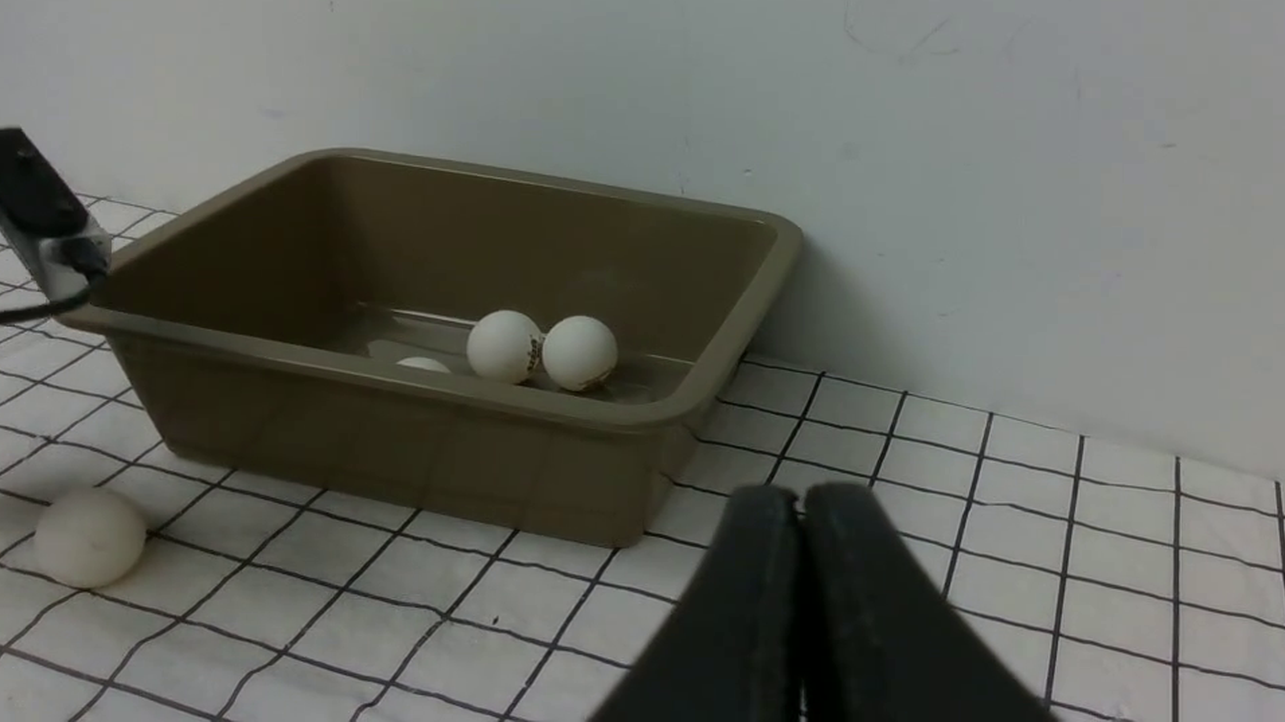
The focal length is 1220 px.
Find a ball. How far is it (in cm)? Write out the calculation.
Location: (582, 340)
Edge pixels: (542, 353), (617, 353)
Apparent size = 617 - 542 = 75 px
Physical size: about 3.9 cm
Distance from the camera = focal length * physical size / apparent size = 1220 * 3.9 / 75 = 63.4 cm
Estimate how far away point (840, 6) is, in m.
0.61
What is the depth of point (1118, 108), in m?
0.58
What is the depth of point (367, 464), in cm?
55.1
